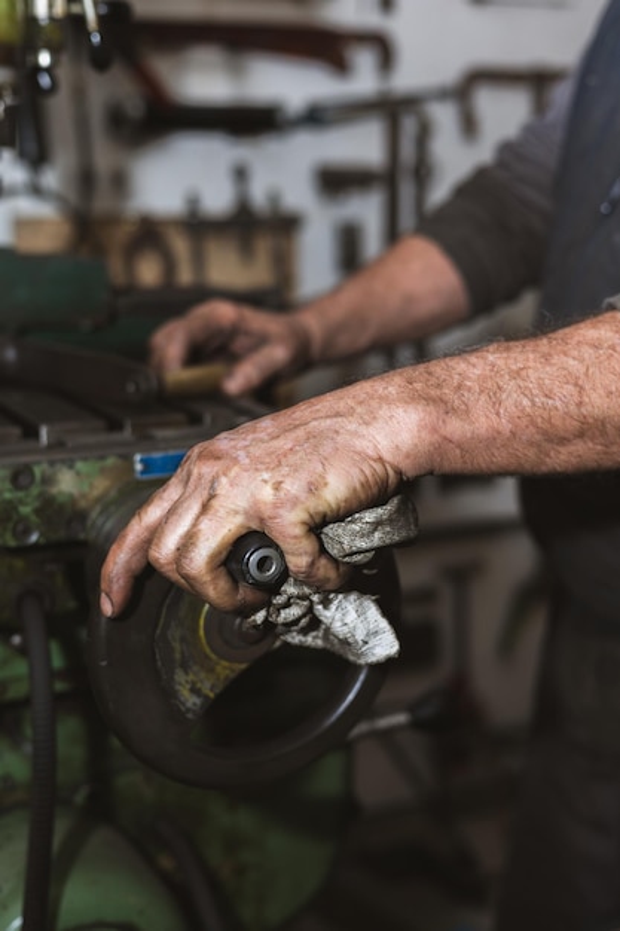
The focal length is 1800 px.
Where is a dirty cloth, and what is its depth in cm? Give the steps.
Location: (347, 607)
Opposite edges: (312, 646), (402, 494)
Size in the image = √((402 − 312)² + (646 − 494)²) = 177 px
True size ≈ 9.5 cm
Depth = focal length × true size ÷ size in the image = 1800 × 9.5 ÷ 177 = 96.6 cm
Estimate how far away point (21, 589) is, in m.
1.043
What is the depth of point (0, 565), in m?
1.039
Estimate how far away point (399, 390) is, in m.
0.977
